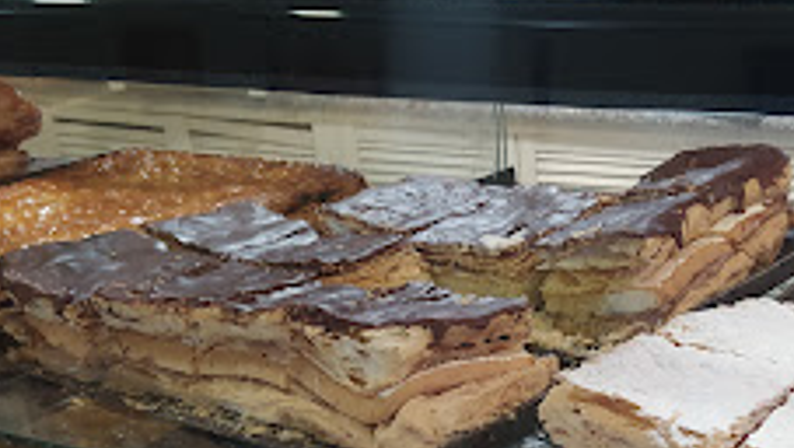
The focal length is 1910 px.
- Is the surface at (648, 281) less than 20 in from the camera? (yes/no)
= no
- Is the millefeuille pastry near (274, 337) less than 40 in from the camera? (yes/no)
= yes
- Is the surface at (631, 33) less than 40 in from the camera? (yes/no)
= yes
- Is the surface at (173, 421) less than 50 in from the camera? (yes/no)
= yes
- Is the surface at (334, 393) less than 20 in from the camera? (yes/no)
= no
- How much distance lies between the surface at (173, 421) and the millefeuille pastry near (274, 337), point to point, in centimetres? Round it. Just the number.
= 6
